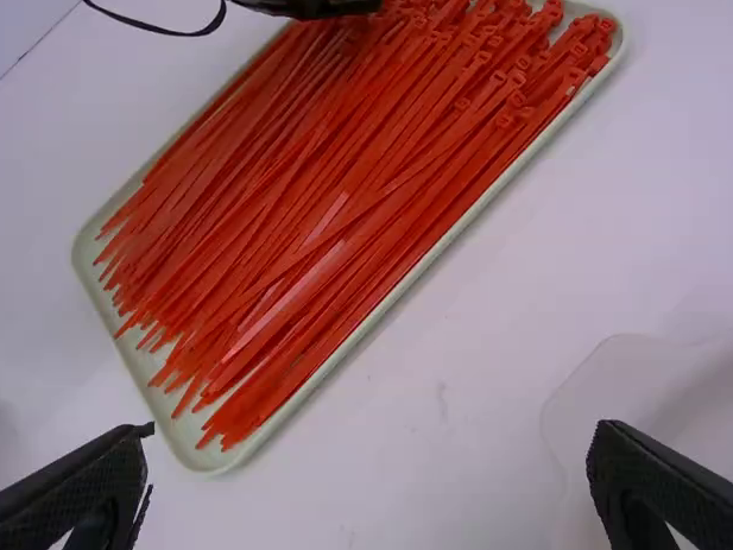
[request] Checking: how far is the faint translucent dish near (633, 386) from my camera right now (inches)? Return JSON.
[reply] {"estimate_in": 6.7}
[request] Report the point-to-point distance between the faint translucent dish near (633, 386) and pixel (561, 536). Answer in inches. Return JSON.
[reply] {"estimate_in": 2.4}
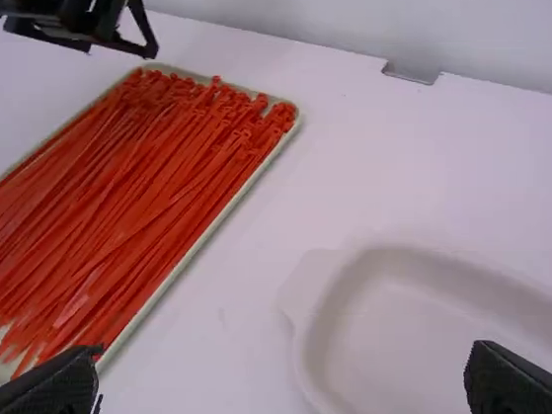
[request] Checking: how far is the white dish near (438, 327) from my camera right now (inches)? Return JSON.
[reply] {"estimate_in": 10.9}
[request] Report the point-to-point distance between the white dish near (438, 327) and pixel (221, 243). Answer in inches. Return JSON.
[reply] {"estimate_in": 7.6}
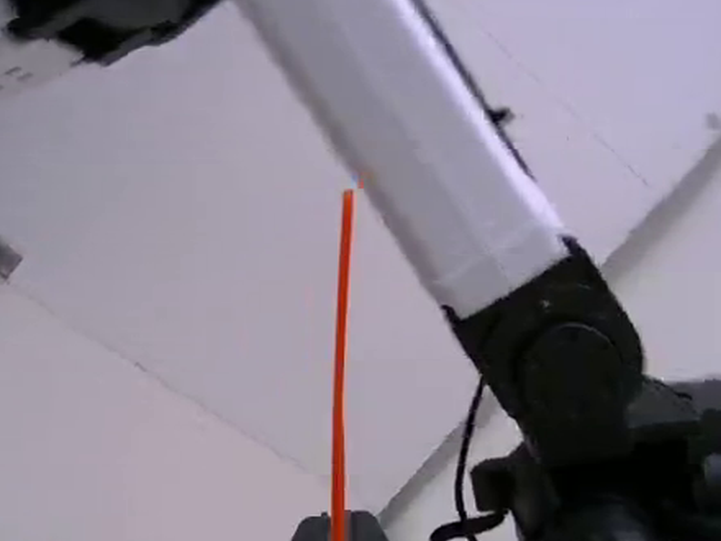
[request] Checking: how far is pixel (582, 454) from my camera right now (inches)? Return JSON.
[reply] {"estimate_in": 10.1}
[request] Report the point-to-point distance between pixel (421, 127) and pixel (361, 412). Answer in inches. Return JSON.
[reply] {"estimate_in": 27.7}
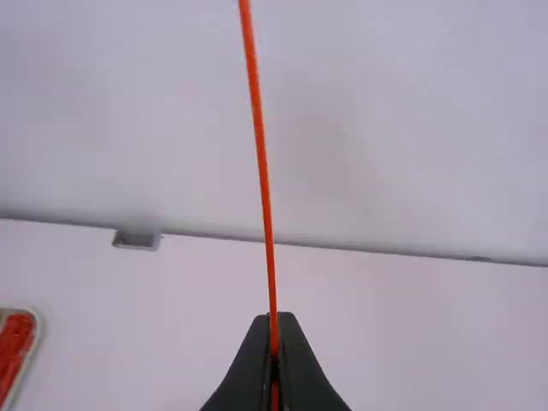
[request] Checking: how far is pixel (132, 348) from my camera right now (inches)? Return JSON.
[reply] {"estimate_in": 15.8}
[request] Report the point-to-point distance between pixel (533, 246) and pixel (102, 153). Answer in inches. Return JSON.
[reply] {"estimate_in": 27.1}
